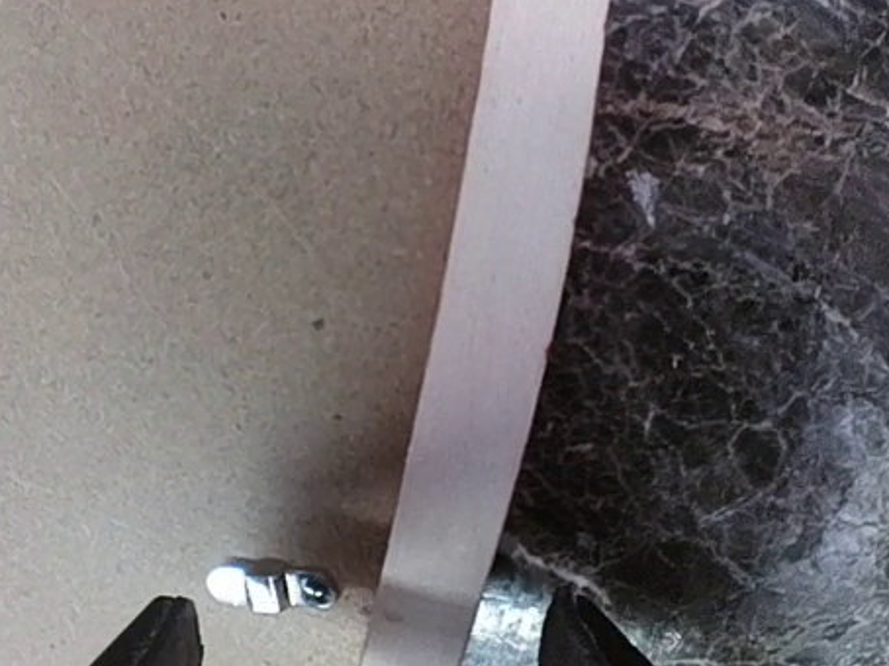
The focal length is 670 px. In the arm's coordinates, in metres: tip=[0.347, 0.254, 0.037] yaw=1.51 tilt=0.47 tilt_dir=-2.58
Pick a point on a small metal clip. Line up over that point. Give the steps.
Small metal clip: pixel (265, 584)
Where the gripper would land: (383, 608)
Gap right in the picture ≈ -0.023 m
Gap up in the picture ≈ -0.002 m
Picture right, in the arm's axes = (cos(yaw), sin(yaw)) = (cos(1.51), sin(1.51)) = (0.061, 0.998)
Picture up, in the arm's axes = (-sin(yaw), cos(yaw)) = (-0.998, 0.061)
Move = gap right × picture right + gap up × picture up = -0.023 × (0.061, 0.998) + (-0.002) × (-0.998, 0.061) = (0.001, -0.023) m
Target = tip + move = (0.347, 0.254) + (0.001, -0.023) = (0.348, 0.231) m
Length of the move = √(0.001² + (-0.023)²) = 0.023 m
Lined up already (within 0.02 m)? 0.023 ≥ 0.02, so no
